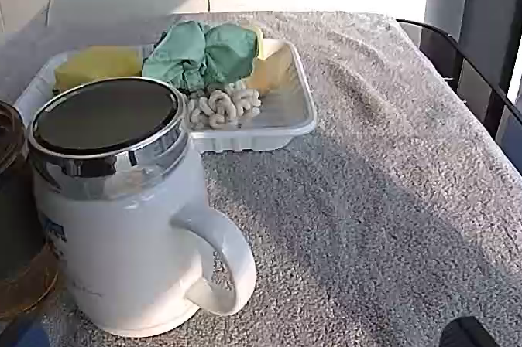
Which has the shorter real-world length, the green cloth @ (191,59) or the white mug? the green cloth
Does moving the white mug to where the green cloth @ (191,59) is mean moving it farther from the camera or closer to the camera? farther
Is the yellow sponge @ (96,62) sitting left or right of the green cloth @ (191,59) in the photo? left
Toward the yellow sponge in the image: is the white mug moved up or down? up
The yellow sponge stays put; to reach it, must the white mug move farther from the camera or closer to it? farther
